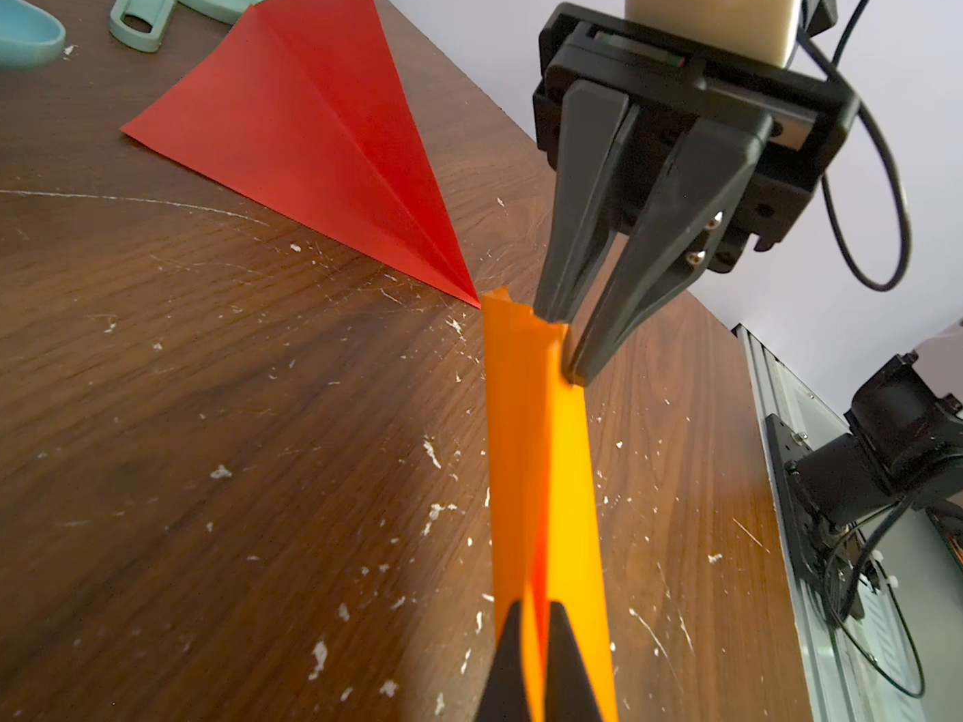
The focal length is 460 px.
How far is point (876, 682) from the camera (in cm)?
32.1
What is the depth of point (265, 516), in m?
0.153
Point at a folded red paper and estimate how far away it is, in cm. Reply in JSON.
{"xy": [314, 115], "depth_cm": 30.4}
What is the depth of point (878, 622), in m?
0.373
